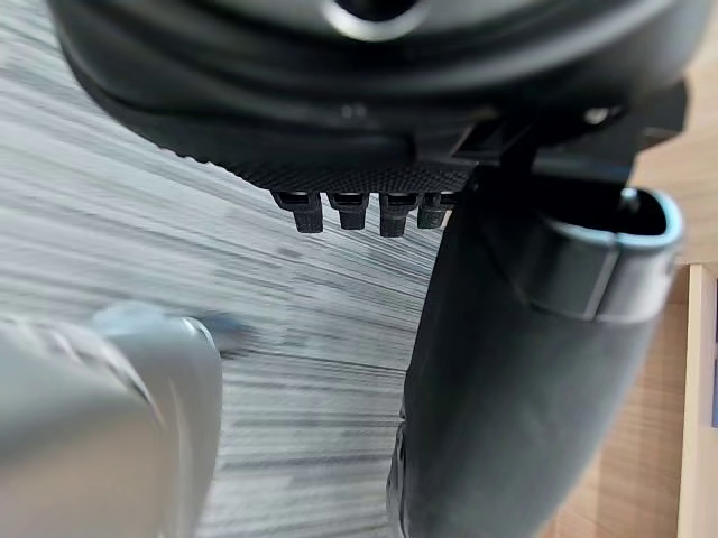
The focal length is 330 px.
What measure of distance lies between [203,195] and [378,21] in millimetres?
631

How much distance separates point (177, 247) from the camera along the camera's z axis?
55.6 cm

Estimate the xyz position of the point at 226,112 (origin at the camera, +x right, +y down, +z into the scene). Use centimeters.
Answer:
(-2.0, -2.4, 4.6)

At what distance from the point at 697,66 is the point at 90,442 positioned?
0.58 metres

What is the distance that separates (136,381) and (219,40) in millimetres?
183

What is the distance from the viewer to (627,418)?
2.866ft

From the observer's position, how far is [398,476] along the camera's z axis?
0.07 meters

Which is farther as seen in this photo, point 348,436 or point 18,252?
point 348,436

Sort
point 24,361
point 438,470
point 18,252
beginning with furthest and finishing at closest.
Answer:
point 18,252
point 24,361
point 438,470

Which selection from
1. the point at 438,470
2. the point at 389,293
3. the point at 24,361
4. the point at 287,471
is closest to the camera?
the point at 438,470

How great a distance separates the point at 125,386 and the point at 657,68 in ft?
0.68

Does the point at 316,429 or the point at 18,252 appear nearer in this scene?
the point at 18,252

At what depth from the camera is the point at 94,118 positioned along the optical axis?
0.49 metres

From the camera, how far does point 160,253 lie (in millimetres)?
542

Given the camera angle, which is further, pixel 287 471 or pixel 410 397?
pixel 287 471

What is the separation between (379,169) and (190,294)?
1.959 ft

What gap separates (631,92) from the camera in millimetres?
41

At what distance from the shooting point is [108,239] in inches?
19.80

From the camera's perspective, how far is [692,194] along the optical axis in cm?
50.1

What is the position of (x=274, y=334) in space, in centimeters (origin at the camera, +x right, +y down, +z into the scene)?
(-19.4, 9.5, 64.9)

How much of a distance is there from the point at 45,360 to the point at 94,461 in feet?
0.15

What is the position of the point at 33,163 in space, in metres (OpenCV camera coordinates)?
(-0.473, -0.170, 0.455)

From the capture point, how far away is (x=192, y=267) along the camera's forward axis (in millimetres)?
568
